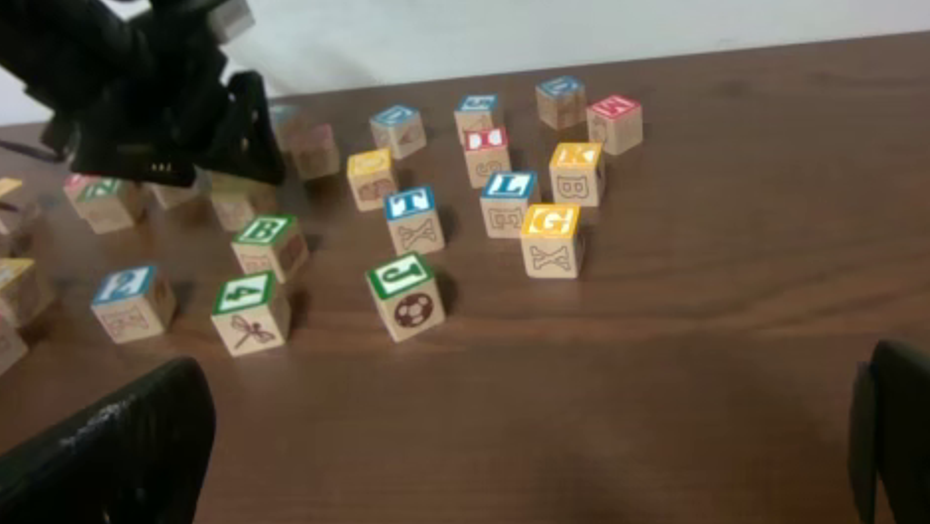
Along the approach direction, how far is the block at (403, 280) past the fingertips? About 20.6 cm.
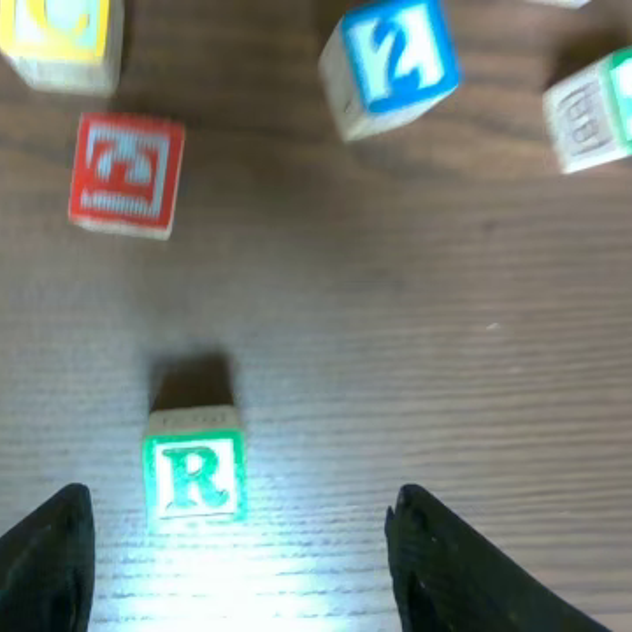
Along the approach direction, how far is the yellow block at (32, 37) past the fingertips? About 10.2 cm.
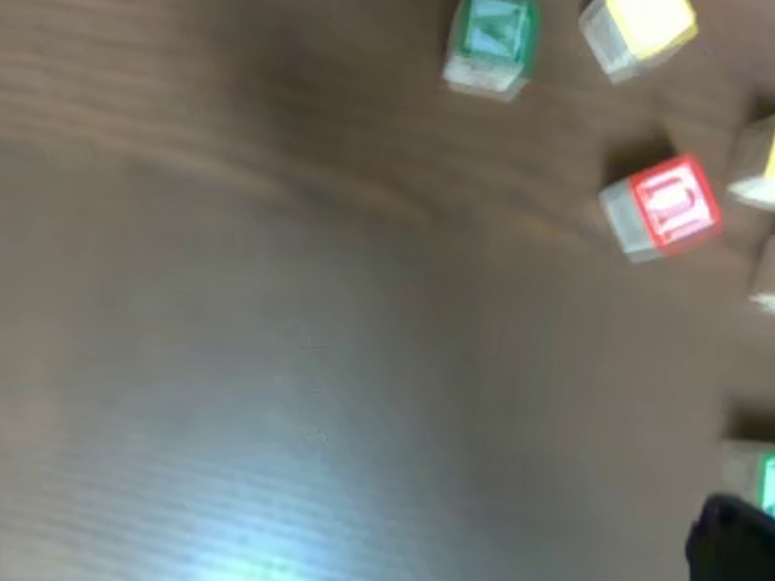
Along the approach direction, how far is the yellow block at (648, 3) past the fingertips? About 24.7 cm.
